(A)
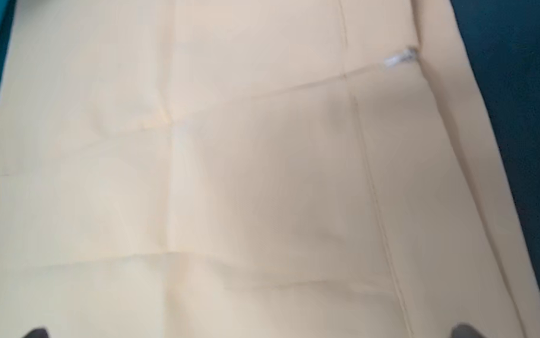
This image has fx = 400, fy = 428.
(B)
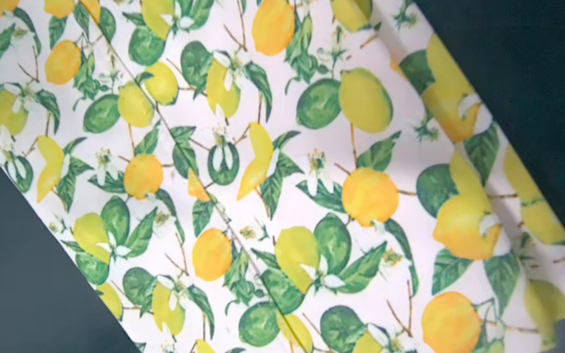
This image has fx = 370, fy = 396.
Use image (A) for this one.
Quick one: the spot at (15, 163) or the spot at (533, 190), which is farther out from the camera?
spot at (15, 163)
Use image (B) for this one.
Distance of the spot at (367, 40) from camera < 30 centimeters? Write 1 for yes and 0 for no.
1
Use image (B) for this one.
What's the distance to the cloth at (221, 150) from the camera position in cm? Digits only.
18.3
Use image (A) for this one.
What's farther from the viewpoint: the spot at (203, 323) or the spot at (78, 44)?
spot at (78, 44)
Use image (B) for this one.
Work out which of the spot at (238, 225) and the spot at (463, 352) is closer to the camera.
spot at (463, 352)
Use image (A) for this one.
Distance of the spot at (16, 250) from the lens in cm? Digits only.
32.3
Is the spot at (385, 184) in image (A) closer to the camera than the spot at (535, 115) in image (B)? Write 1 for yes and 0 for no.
0
